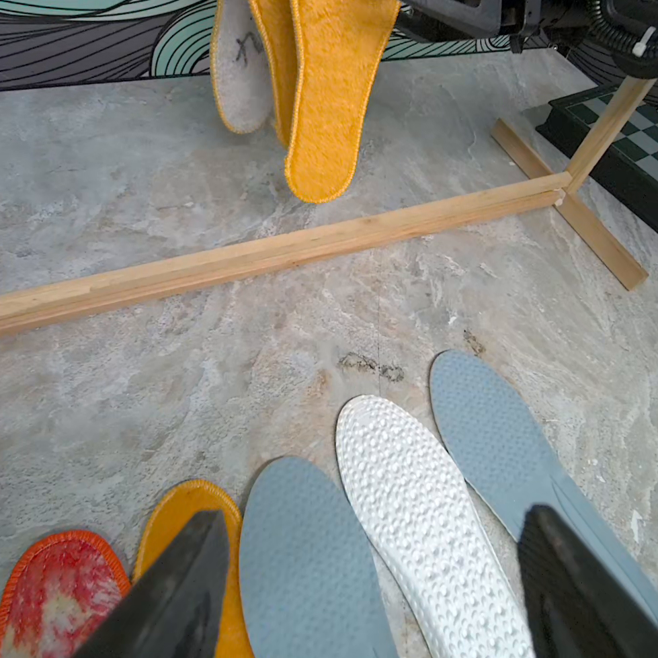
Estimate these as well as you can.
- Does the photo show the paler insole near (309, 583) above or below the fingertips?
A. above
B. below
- B
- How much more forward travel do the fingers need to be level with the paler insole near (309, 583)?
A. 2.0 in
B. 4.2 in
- B
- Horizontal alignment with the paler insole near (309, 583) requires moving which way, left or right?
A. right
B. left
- B
